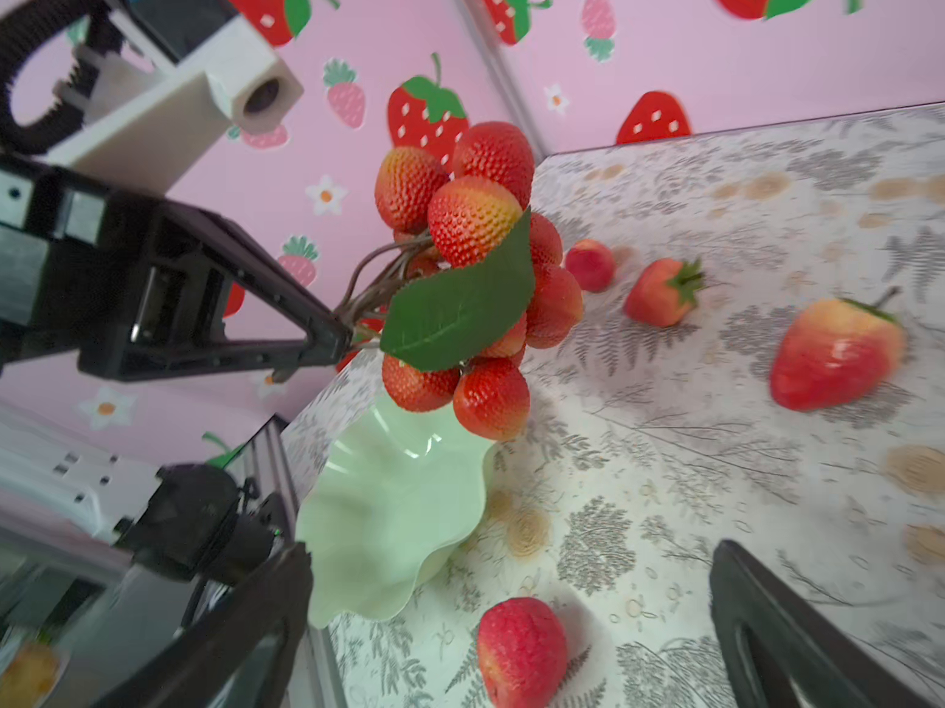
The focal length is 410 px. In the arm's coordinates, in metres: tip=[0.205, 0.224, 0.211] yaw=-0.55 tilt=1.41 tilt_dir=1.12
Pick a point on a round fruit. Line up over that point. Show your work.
Round fruit: at (410, 180)
Where the gripper would land: below the image
Gap right in the image ≈ -0.005 m
Gap up in the image ≈ 0.099 m
Image right, in the arm's axes = (cos(yaw), sin(yaw)) = (cos(-0.55), sin(-0.55)) = (0.853, -0.523)
Image up, in the arm's axes = (-sin(yaw), cos(yaw)) = (0.523, 0.853)
Move = gap right × image right + gap up × image up = -0.005 × (0.853, -0.523) + 0.099 × (0.523, 0.853) = (0.048, 0.087) m
New position = tip + move = (0.205, 0.224) + (0.048, 0.087) = (0.253, 0.311) m
Distance to move = √(0.048² + 0.087²) = 0.099 m
Already lined up (within 0.02 m)? 0.099 ≥ 0.02, so no
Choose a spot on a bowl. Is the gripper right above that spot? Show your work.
Bowl: at (393, 504)
Where the gripper would land: below the image
Gap right in the image ≈ -0.243 m
Gap up in the image ≈ 0.189 m
Image right, in the arm's axes = (cos(yaw), sin(yaw)) = (cos(-0.55), sin(-0.55)) = (0.853, -0.523)
Image up, in the arm's axes = (-sin(yaw), cos(yaw)) = (0.523, 0.853)
Move = gap right × image right + gap up × image up = -0.243 × (0.853, -0.523) + 0.189 × (0.523, 0.853) = (-0.108, 0.288) m
New position = tip + move = (0.205, 0.224) + (-0.108, 0.288) = (0.097, 0.512) m
Distance to move = √((-0.108)² + 0.288²) = 0.308 m
Lined up (within 0.02 m)? 0.308 ≥ 0.02, so no
